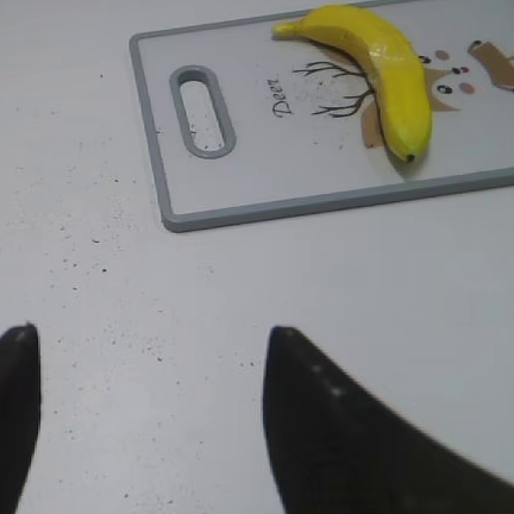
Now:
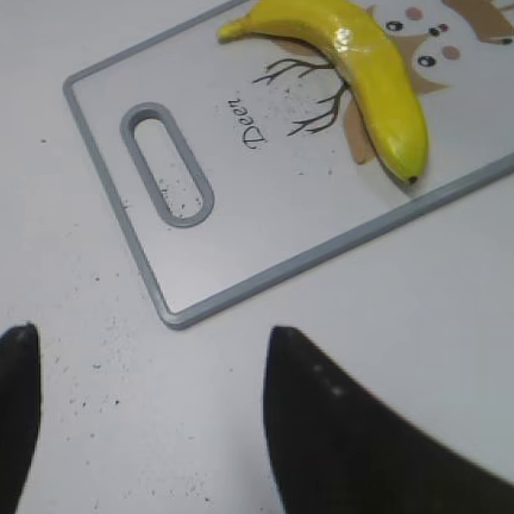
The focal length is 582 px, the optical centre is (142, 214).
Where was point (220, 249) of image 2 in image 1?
[230, 180]
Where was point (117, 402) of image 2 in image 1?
[104, 270]
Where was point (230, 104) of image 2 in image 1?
[268, 82]
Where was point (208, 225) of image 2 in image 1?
[225, 161]
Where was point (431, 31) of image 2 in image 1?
[453, 70]
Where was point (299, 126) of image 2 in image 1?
[323, 110]
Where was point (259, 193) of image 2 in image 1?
[276, 148]
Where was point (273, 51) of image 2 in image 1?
[315, 54]
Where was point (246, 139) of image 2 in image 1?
[275, 109]
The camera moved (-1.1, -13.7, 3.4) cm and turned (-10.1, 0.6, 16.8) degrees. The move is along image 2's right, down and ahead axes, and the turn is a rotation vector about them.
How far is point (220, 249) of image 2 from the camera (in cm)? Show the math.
Match in image 1: (230, 180)
Lens distortion: small
With the camera's turn undone = (230, 180) rotated by (10.1, -0.6, -16.8) degrees = (197, 52)
Parallax in y = 52 − 249 = -197 px
Pixels from centre = 52 − 214 = -162 px
Depth = (focal length × move down − pixels from centre × move ahead) ÷ parallax = (582 × (-13.7) − (-162) × 3.4) ÷ (-197) = (-7973.4 − (-550.8)) ÷ (-197) = -7422.6 ÷ (-197) = 37.7 cm
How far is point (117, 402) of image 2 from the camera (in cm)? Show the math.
Match in image 1: (104, 270)
Lens distortion: small
With the camera's turn undone = (104, 270) rotated by (10.1, -0.6, -16.8) degrees = (101, 178)
Parallax in y = 178 − 402 = -224 px
Pixels from centre = 178 − 214 = -36 px
Depth = (focal length × move down − pixels from centre × move ahead) ÷ parallax = (582 × (-13.7) − (-36) × 3.4) ÷ (-224) = (-7973.4 − (-122.4)) ÷ (-224) = -7851 ÷ (-224) = 35.0 cm
